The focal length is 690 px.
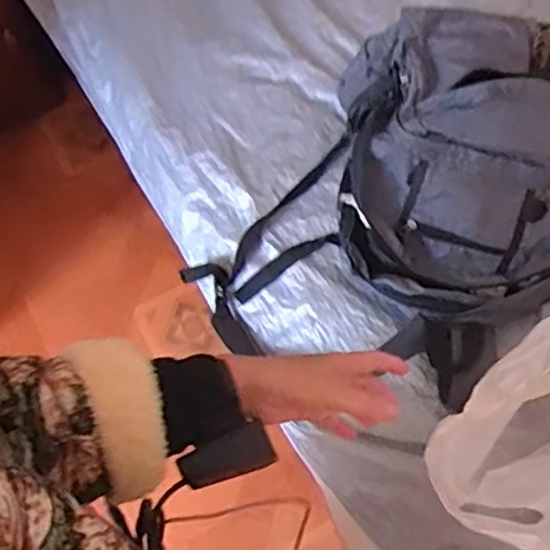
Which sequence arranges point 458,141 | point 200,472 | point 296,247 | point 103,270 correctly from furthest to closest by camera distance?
point 103,270, point 296,247, point 458,141, point 200,472

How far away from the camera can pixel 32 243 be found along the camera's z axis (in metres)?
1.55

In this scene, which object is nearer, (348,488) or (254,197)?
(348,488)

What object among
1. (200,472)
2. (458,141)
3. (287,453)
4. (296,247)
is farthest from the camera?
(287,453)

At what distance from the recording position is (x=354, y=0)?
3.426ft

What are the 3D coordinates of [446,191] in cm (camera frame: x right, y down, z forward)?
(19.3, -9.3, 76.6)

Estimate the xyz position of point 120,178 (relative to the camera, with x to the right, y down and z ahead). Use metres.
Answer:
(-0.358, -0.224, 1.646)

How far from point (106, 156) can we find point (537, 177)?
3.821 ft

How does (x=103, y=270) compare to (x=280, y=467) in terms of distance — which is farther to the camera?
(x=103, y=270)

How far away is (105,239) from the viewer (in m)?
1.55

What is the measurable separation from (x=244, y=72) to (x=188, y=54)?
12.5cm

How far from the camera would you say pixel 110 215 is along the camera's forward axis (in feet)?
5.21

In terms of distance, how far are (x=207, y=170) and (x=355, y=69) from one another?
0.24 meters

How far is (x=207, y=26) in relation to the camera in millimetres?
1111

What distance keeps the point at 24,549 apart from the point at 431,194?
60.2 centimetres

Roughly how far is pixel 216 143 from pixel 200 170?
58 mm

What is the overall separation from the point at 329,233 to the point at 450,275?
16.9 centimetres

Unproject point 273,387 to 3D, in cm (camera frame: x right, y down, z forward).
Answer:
(-0.1, 8.4, 51.2)

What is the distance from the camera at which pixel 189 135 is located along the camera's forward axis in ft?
3.27

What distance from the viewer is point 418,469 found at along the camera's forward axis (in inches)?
29.07

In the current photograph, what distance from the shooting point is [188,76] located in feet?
3.40

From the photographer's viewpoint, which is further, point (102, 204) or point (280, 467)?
point (102, 204)

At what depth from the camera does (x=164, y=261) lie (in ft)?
4.93
